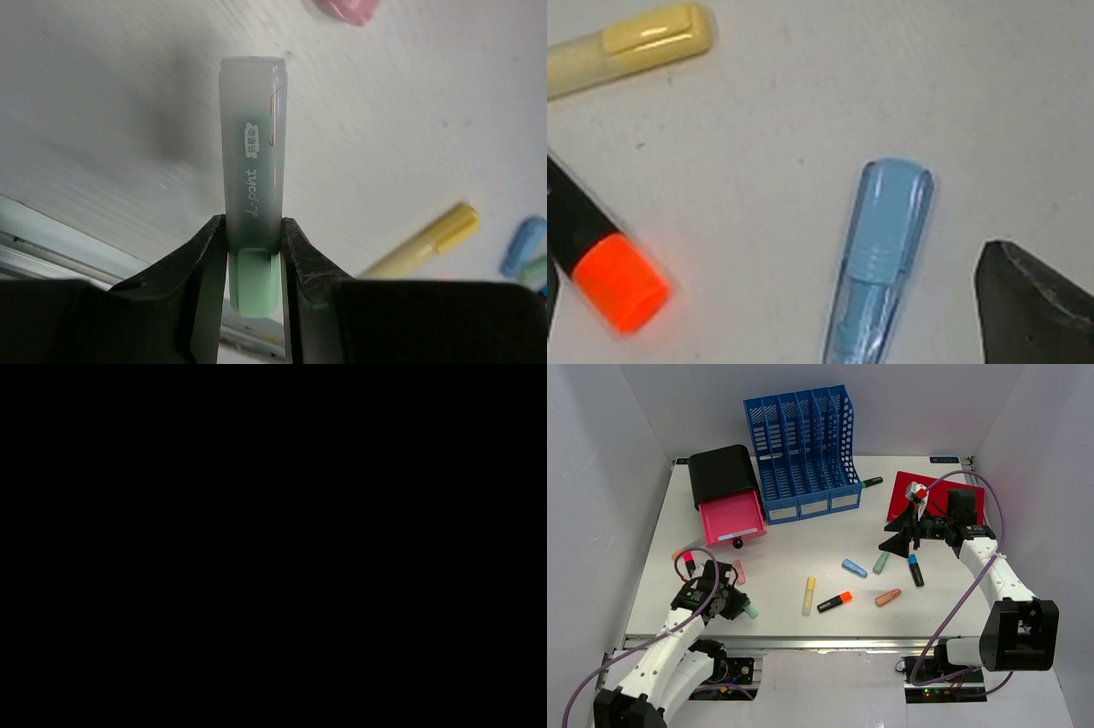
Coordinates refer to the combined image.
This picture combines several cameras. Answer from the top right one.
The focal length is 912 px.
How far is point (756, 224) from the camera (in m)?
0.362
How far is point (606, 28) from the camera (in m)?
0.398
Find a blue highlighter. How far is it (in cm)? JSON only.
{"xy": [877, 270], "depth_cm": 32.9}
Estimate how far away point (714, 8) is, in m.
0.408
